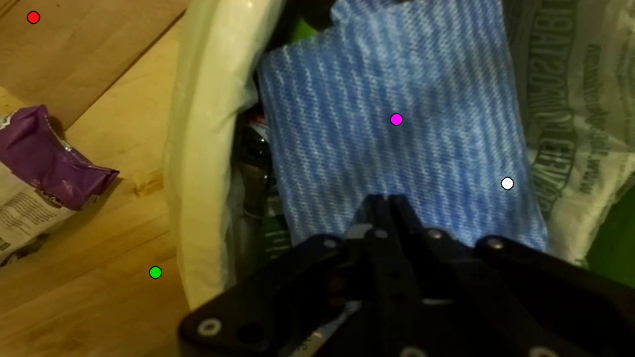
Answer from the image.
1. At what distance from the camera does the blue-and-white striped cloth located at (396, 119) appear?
15.8 centimetres.
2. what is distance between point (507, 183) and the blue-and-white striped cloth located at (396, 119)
6.1 centimetres.
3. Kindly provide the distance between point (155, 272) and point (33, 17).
23.6 centimetres.
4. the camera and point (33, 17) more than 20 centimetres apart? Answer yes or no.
Yes.
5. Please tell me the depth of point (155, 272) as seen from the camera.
36.4 centimetres.
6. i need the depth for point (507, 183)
16.7 centimetres.
